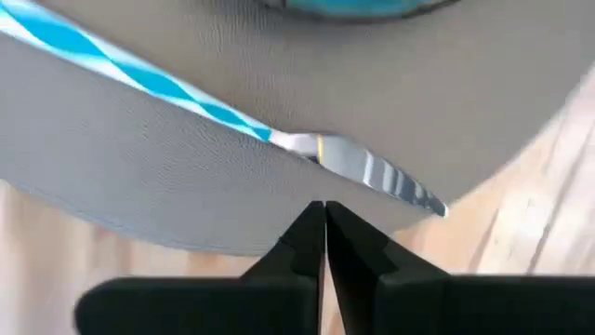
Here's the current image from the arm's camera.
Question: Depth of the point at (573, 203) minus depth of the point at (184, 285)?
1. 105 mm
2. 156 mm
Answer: 2. 156 mm

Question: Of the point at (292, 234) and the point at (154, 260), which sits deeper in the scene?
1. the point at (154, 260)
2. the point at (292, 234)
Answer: 1. the point at (154, 260)

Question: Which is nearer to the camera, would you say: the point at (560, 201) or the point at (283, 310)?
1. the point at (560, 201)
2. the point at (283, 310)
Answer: 2. the point at (283, 310)

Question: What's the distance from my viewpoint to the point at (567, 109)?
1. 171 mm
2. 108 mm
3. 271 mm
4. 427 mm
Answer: 1. 171 mm

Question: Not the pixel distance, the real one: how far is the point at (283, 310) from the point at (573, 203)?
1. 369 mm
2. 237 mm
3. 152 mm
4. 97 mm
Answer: 2. 237 mm

